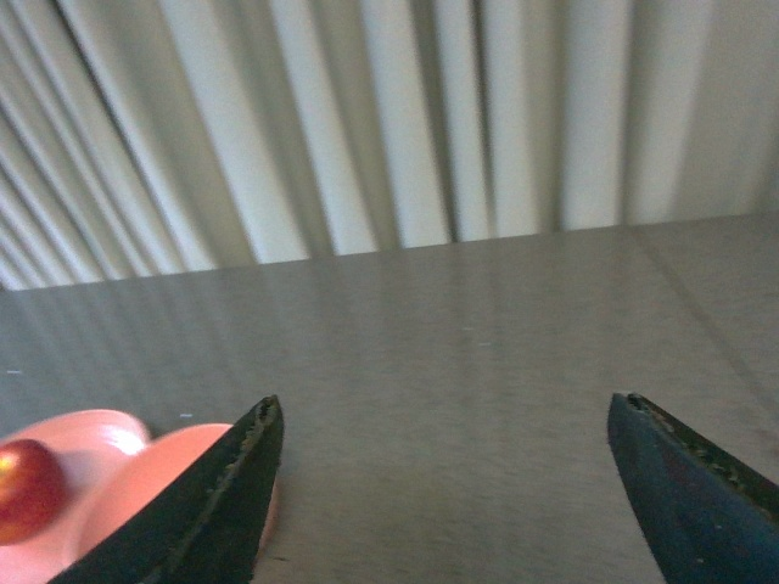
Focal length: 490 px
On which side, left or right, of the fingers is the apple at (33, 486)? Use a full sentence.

From the hand's current position, the apple at (33, 486) is to the left.

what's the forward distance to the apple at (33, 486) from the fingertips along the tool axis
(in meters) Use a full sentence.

Along the gripper's pointing direction, the apple at (33, 486) lies ahead of the fingertips by 0.180 m.

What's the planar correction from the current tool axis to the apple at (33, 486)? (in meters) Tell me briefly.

Move 0.294 m to the left and 0.253 m down.

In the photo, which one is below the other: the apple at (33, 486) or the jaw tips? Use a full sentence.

The apple at (33, 486) appears below the jaw tips in the photo.

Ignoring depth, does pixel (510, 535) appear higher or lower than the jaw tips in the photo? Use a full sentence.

Pixel (510, 535) is lower in the photo.

